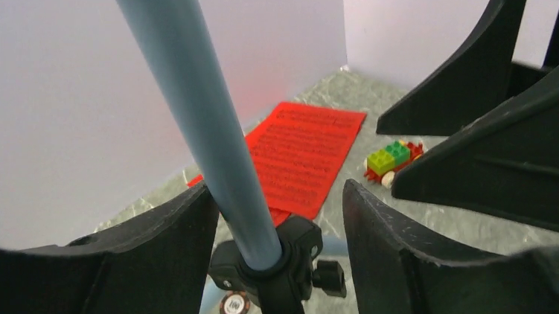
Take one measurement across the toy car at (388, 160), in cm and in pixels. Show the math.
Physical size ≈ 8.8 cm
Edge pixels: (370, 180), (407, 142)
Size in pixels = √((407 - 370)² + (180 - 142)²) = 53 px
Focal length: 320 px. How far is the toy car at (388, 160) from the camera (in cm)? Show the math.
Depth = focal length × physical size / size in pixels = 320 × 8.8 / 53 = 53.1 cm
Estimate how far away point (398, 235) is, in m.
0.082
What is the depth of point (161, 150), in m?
0.604
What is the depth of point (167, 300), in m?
0.088
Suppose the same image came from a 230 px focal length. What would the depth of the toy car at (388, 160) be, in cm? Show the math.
Depth = focal length × physical size / size in pixels = 230 × 8.8 / 53 = 38.2 cm
